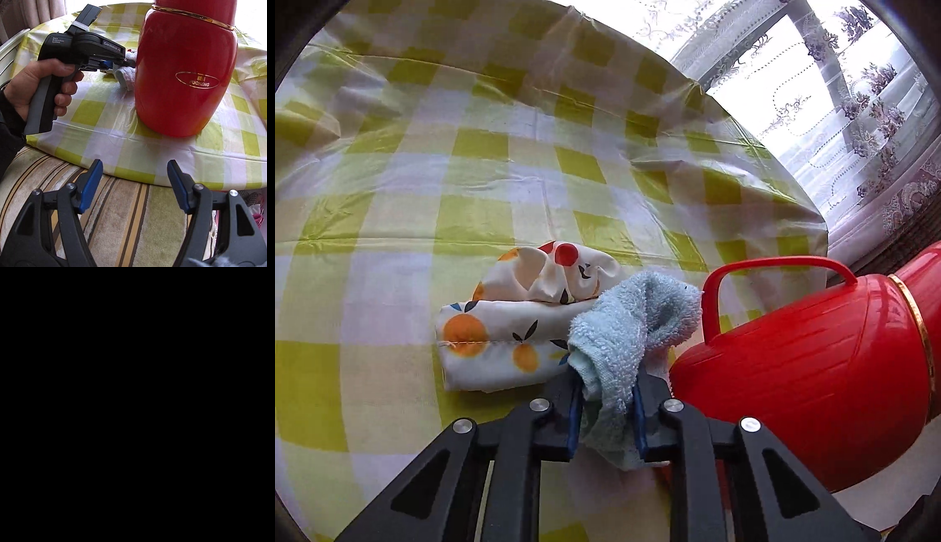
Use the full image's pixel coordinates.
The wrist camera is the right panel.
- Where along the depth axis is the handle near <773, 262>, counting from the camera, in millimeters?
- 121 millimeters
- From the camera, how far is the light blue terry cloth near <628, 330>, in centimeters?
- 10.0 centimeters
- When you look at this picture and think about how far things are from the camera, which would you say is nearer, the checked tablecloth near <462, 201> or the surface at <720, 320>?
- The checked tablecloth near <462, 201>
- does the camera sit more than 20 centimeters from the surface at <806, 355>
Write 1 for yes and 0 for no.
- 0
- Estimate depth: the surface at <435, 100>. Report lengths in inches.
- 6.9 inches
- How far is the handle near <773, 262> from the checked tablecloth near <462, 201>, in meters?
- 0.208 meters
